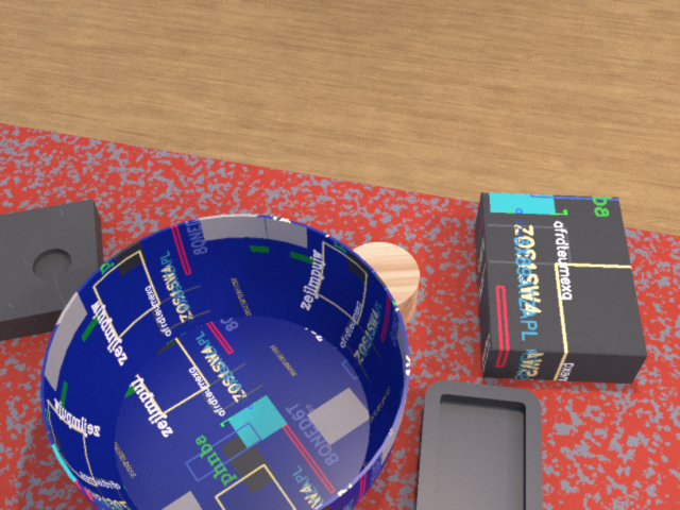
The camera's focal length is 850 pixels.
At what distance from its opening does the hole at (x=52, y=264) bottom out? 5 millimetres
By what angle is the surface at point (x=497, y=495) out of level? 0 deg
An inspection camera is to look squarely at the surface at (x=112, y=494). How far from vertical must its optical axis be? 67 deg
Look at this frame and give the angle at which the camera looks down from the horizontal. 54 deg
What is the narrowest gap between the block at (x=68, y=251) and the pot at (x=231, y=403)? 32 millimetres
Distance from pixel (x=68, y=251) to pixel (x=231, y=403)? 143 millimetres
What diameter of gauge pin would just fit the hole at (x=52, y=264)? 23 millimetres
